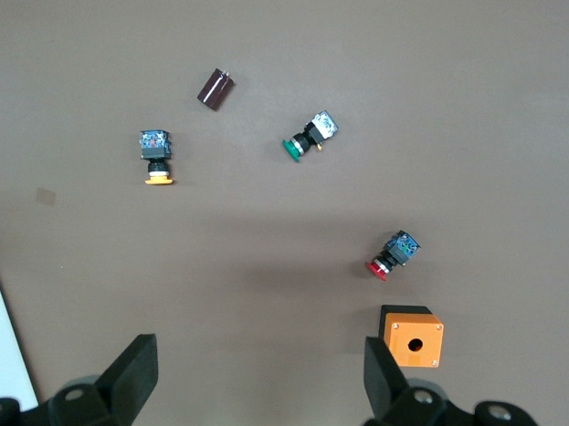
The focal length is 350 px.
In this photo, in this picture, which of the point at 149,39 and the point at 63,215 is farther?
the point at 63,215

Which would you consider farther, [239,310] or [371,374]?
[239,310]

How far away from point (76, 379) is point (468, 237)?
27.53 inches

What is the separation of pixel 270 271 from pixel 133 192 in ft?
0.812

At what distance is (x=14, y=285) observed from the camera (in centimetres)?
57.6

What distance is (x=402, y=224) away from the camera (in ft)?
1.810

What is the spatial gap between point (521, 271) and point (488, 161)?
0.191 m

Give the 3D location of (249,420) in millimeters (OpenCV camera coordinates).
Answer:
(-61, 365, 615)

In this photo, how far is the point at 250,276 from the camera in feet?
1.869

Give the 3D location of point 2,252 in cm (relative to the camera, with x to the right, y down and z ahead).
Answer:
(-45.4, 6.3, 56.7)

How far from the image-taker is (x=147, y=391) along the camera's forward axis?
0.139 m

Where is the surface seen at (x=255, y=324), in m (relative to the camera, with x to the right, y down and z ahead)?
(-0.048, 0.185, 0.584)

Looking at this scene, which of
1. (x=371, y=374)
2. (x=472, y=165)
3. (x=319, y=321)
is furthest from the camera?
(x=319, y=321)

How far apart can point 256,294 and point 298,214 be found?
14.8 centimetres

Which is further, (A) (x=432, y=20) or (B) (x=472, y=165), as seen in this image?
(B) (x=472, y=165)

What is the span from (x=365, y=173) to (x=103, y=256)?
1.429 ft

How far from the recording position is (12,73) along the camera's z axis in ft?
1.705

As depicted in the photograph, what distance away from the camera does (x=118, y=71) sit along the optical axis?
1.699ft

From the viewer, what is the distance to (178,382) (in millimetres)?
604

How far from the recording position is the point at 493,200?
1.782ft

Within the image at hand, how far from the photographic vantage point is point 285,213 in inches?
21.70

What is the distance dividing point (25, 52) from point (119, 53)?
0.137 meters

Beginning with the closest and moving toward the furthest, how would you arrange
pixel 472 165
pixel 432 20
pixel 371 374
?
pixel 371 374
pixel 432 20
pixel 472 165
